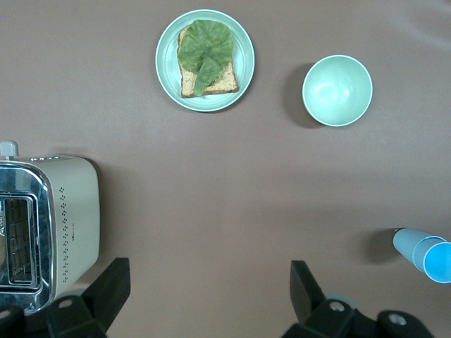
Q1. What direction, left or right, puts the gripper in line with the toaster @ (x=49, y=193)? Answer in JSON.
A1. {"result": "left"}

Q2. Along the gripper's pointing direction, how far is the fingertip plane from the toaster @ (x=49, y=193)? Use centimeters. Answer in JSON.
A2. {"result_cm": 25.7}

